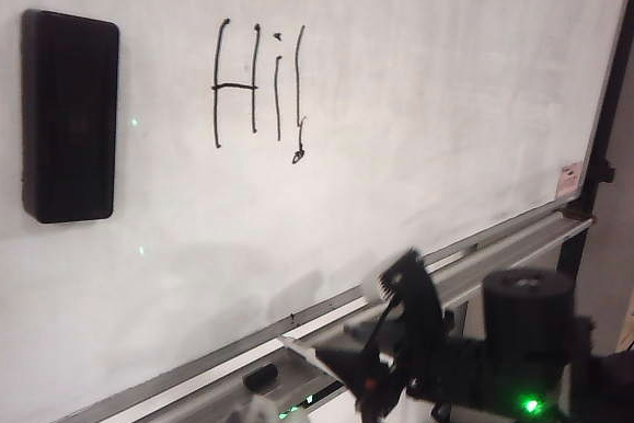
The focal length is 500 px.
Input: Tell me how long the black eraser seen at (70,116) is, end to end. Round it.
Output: about 12 cm
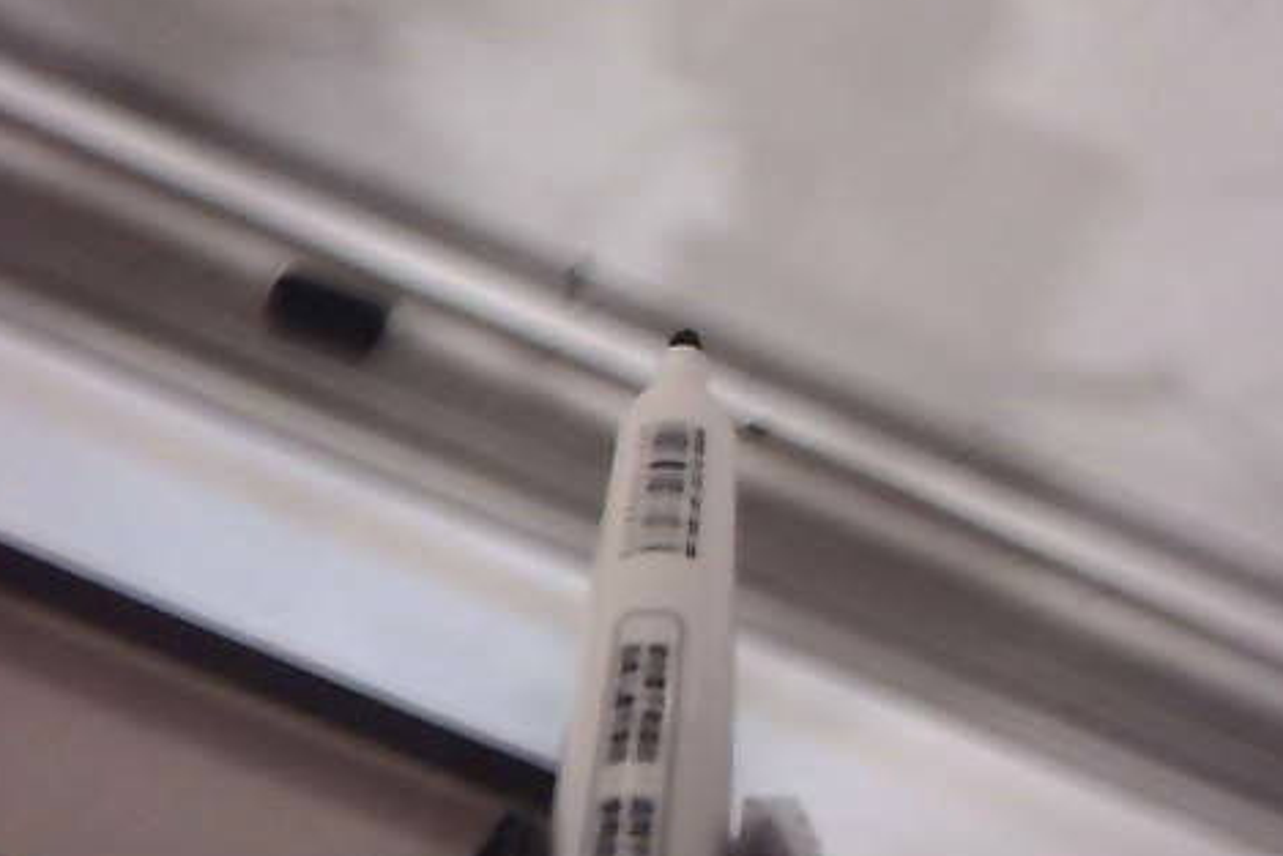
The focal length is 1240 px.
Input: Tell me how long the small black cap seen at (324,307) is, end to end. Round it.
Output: about 4 cm
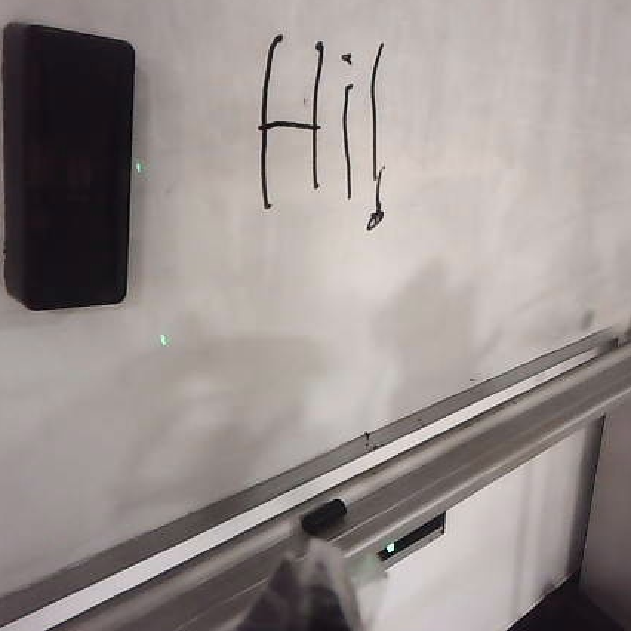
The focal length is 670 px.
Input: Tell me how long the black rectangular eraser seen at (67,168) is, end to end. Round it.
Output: about 13 cm
